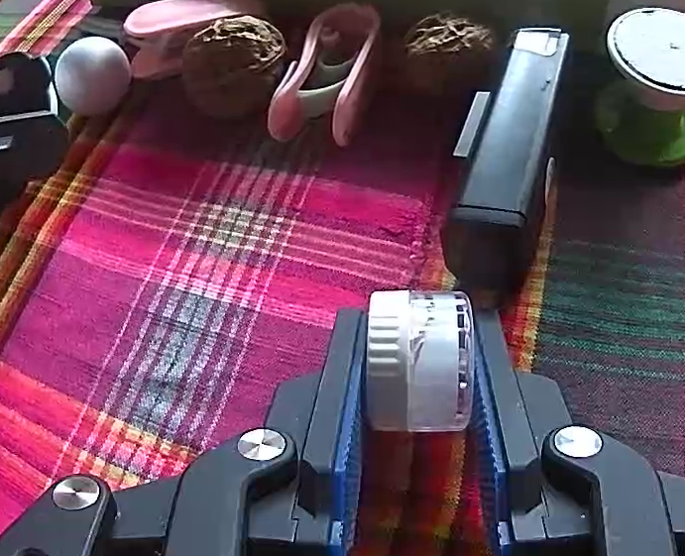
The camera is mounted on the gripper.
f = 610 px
Relative to the camera, the spool at (663, 84) sits at a depth of 124 millimetres.
Between the ball at (93, 74) and the stapler at (510, 144), the greater distance from the camera belongs to the ball.
Between the small jar at (420, 359) and the spot at (321, 500), the object deeper in the scene is the small jar at (420, 359).
In this image, the depth of the spot at (577, 313) is roughly 131 millimetres.
The z-distance from the camera to the spot at (118, 494) is 78 millimetres.
From the viewpoint of this photo, the spot at (585, 307) is 132 millimetres away.
The spot at (582, 266) sits 138 millimetres from the camera.
